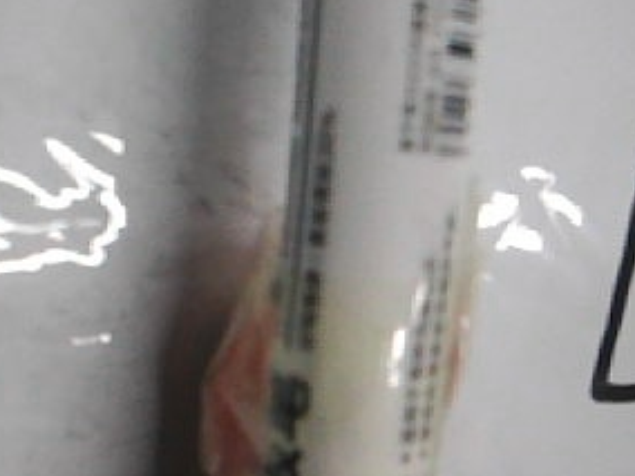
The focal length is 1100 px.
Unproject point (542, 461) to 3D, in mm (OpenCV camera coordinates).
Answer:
(31, 31, 150)

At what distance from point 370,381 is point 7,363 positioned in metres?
0.042

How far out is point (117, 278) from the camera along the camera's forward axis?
11.6 centimetres

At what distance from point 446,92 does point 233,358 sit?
37 mm

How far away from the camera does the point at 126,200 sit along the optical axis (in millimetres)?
115

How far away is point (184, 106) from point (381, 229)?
0.035 m

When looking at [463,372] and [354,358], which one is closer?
[354,358]

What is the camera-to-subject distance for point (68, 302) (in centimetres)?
11.4

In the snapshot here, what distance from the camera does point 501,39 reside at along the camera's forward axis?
13.3 centimetres

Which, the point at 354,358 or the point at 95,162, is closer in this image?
the point at 354,358

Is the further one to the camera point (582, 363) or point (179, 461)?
point (582, 363)

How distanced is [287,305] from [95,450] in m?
0.038

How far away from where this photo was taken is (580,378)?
15.0 centimetres

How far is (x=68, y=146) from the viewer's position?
0.111m

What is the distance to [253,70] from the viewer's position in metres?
0.118

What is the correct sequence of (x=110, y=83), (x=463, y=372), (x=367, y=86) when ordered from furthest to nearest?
1. (x=463, y=372)
2. (x=110, y=83)
3. (x=367, y=86)

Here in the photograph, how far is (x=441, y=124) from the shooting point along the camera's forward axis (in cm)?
9.0

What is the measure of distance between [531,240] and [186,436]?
0.051m

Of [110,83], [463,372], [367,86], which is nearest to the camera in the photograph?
[367,86]

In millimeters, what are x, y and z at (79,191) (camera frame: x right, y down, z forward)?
(-24, -5, 112)

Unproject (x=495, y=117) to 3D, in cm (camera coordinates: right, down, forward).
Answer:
(2.2, -1.5, 13.5)

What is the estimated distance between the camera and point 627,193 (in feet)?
0.483
